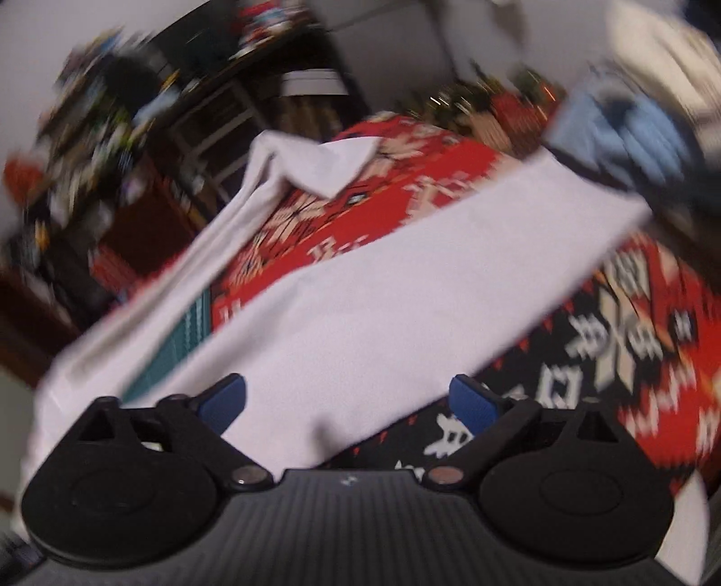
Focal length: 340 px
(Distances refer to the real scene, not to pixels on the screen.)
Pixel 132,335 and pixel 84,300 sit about two thousand three hundred fifty-eight millimetres from each other.
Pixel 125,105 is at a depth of one thousand one hundred thirteen millimetres.
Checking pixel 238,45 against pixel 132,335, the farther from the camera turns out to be pixel 238,45.
